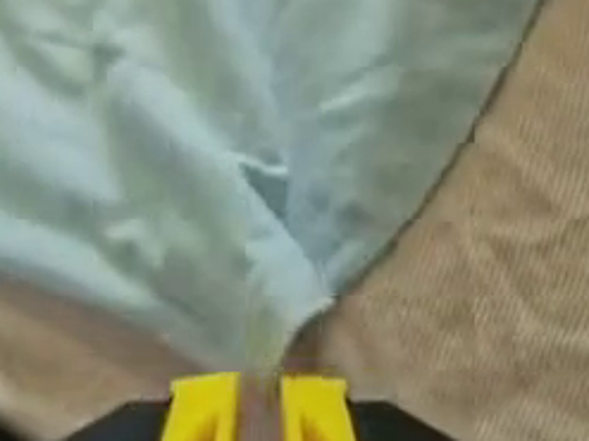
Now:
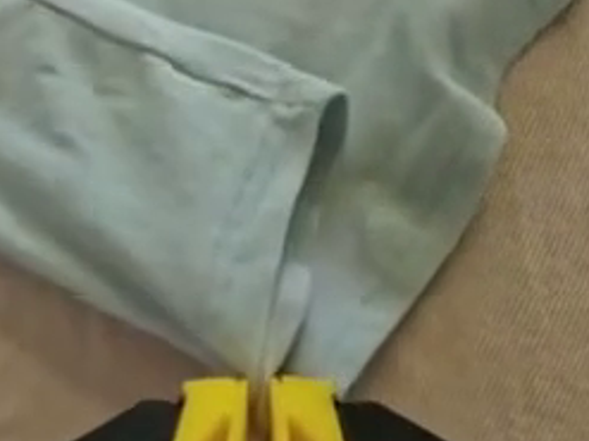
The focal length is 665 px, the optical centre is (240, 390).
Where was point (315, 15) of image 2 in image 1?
out of view
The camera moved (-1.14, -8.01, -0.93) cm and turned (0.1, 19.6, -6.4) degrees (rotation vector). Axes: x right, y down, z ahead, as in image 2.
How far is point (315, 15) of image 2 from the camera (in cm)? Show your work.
Match in image 1: out of view, so can't triangulate
Estimated depth: about 21.7 cm
